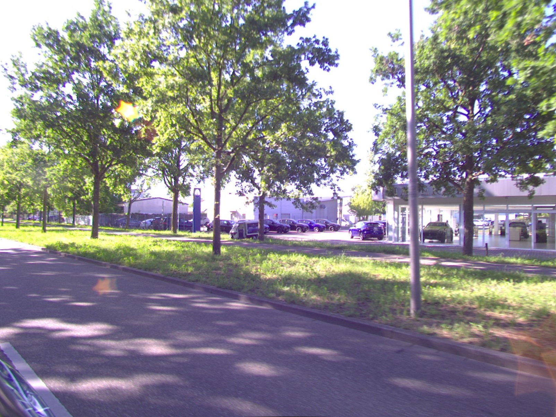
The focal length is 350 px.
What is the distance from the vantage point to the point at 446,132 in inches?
527

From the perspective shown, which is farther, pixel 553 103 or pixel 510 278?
pixel 510 278

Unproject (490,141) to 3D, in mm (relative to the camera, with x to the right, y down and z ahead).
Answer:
(6300, -1927, 10082)

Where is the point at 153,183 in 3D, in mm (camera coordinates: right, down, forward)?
(-13412, -2672, 38017)

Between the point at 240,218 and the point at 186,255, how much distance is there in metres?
40.1

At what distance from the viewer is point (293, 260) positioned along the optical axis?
10.3 meters

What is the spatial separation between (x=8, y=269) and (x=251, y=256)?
23.5 ft

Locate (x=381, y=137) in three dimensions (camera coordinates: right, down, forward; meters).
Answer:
(4.07, -2.70, 13.42)

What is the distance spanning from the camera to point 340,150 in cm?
1178

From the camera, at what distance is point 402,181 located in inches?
631

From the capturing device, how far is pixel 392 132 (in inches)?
518

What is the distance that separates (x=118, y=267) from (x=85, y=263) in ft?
8.13

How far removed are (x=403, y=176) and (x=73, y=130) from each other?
16348 millimetres

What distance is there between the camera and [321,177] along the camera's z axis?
20.9 meters

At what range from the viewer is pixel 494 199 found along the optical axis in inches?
915

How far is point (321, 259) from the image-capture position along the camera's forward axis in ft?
36.6

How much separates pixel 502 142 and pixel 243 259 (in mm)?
8379

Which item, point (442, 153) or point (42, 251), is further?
point (42, 251)

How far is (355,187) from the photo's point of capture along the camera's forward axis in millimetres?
66600

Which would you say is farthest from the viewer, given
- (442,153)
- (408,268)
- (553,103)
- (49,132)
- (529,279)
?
(49,132)

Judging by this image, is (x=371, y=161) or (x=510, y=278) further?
(x=371, y=161)

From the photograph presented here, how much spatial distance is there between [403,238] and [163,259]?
22200mm

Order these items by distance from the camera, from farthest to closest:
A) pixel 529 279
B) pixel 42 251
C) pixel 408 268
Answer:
pixel 42 251
pixel 408 268
pixel 529 279
